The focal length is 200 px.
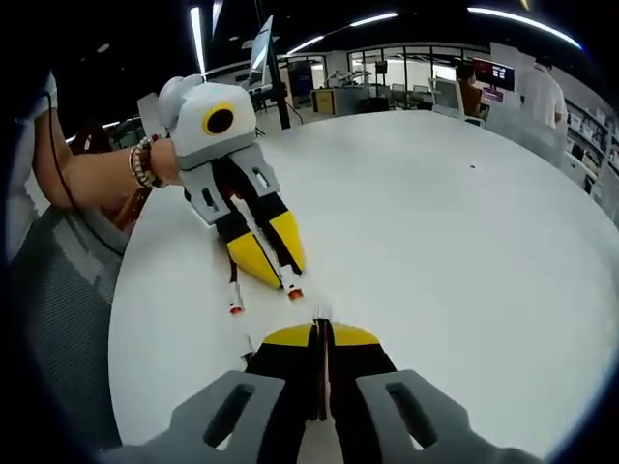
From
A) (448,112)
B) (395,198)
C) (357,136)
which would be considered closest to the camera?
(395,198)

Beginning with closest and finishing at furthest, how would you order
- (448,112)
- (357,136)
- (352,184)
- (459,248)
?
(459,248) → (352,184) → (357,136) → (448,112)

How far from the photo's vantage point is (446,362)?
0.303ft

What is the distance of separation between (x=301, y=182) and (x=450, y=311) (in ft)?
0.80

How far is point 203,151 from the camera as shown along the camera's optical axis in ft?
0.48

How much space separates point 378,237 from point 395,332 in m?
0.09

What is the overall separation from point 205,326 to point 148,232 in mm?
241

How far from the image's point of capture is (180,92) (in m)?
0.11

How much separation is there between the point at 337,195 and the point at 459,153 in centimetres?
32.4

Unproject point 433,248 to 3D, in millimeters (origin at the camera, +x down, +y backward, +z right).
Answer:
(12, -164, 106)

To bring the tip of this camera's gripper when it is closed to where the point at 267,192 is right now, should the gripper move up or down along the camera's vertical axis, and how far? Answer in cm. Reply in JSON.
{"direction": "up", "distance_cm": 9.3}

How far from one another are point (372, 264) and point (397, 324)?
0.06m

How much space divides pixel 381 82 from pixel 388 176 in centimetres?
568.7

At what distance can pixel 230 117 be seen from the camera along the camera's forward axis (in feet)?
0.44

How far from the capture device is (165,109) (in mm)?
110

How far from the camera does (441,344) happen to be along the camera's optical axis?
0.337 ft

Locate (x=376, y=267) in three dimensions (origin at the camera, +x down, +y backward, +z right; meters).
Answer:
(0.026, -0.160, 0.049)

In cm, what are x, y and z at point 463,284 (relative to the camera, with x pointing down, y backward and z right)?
(4.0, -13.2, 12.0)

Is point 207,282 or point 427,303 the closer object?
point 427,303

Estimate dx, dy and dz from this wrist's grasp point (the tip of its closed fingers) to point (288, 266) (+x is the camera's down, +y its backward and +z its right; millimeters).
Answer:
(-30, -38, -34)

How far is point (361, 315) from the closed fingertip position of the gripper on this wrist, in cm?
2.0

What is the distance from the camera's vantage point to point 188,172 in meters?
0.15

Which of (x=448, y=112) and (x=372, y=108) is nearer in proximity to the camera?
(x=448, y=112)

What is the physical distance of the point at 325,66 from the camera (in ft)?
14.17

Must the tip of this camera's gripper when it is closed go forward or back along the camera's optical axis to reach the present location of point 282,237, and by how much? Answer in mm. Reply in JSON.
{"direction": "forward", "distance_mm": 35}

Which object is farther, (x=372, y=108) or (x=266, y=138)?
(x=372, y=108)

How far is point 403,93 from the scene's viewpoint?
381.2 centimetres
